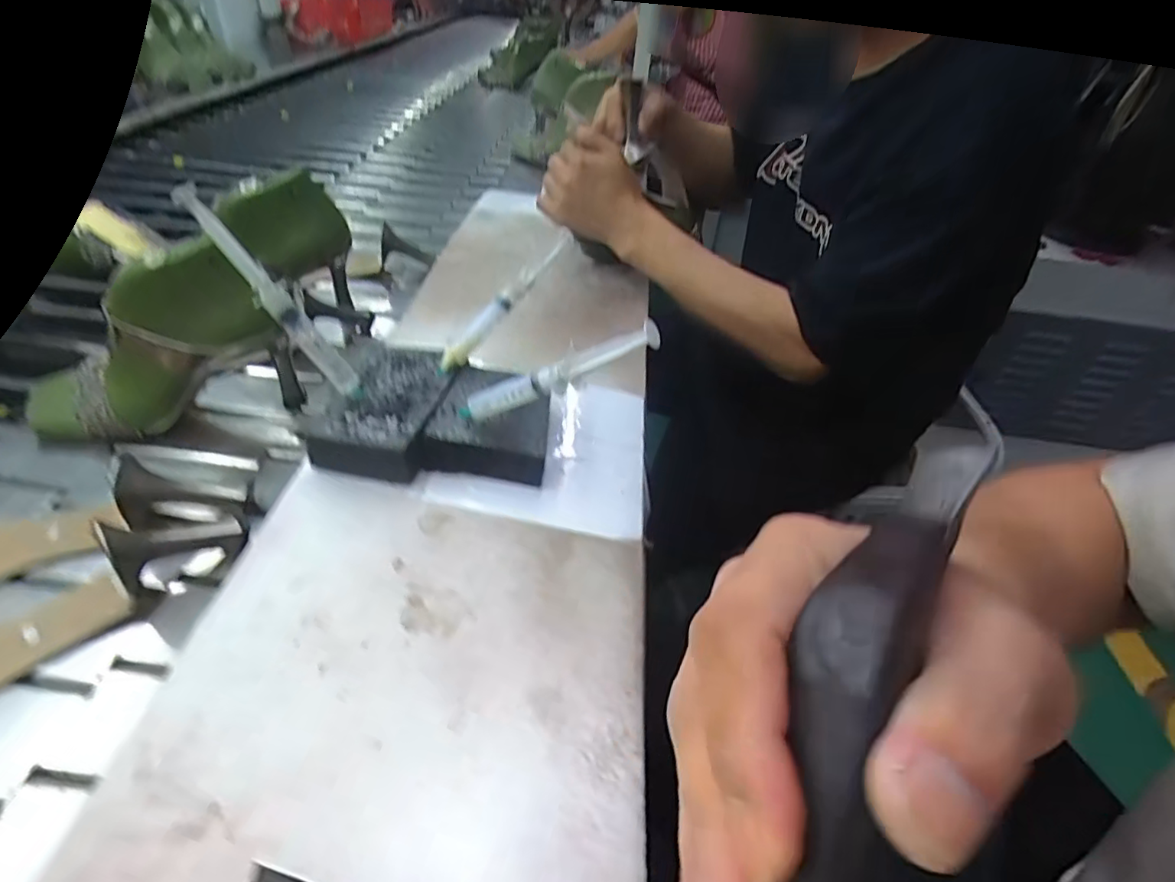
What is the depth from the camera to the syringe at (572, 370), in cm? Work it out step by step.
Edges: (461, 416), (658, 331)
Actual size across the line of sight: about 14.1 cm
Apparent size = sqrt((658 - 461)^2 + (416 - 331)^2) = 215 px
Focal length: about 590 px
Distance from the camera = focal length * actual size / apparent size = 590 * 14.1 / 215 = 38.7 cm
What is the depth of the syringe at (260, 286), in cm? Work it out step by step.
Edges: (181, 185), (354, 396)
Actual size across the line of sight: about 18.4 cm
Apparent size = sqrt((354 - 181)^2 + (396 - 185)^2) = 273 px
Distance from the camera = focal length * actual size / apparent size = 590 * 18.4 / 273 = 39.8 cm
